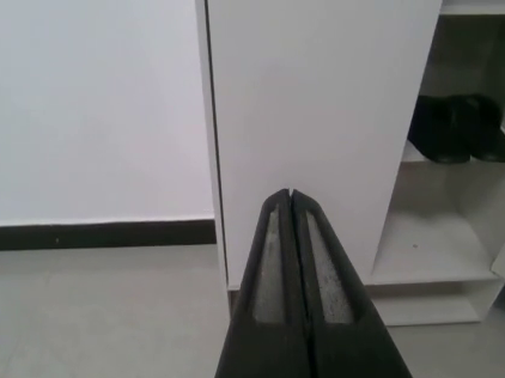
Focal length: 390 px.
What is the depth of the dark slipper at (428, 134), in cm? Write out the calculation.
Real size ~ 5.8 cm
Edges: (412, 142), (451, 125)
Size in pixels = sqrt((451 - 412)**2 + (142 - 125)**2) = 43 px
Distance from the camera = focal length * real size / size in pixels = 390 * 5.8 / 43 = 52.6 cm
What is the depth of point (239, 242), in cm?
49.8
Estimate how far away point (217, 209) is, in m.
0.463
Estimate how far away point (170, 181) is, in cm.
69.6
